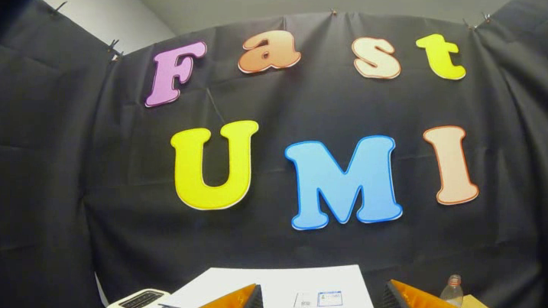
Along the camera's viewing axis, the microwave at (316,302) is 37 cm out.
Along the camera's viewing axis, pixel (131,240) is 72 cm out.
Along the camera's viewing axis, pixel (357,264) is 67 cm out.
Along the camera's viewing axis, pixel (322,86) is 82 cm out.
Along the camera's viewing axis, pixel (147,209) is 76 cm out.
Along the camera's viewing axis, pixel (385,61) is 81 cm out.
